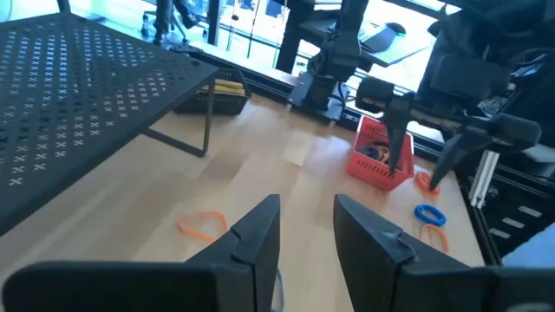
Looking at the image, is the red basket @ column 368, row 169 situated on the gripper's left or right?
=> right
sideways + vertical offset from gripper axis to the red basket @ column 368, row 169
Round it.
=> right: 15 centimetres / down: 13 centimetres
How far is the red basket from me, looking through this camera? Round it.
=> about 50 centimetres
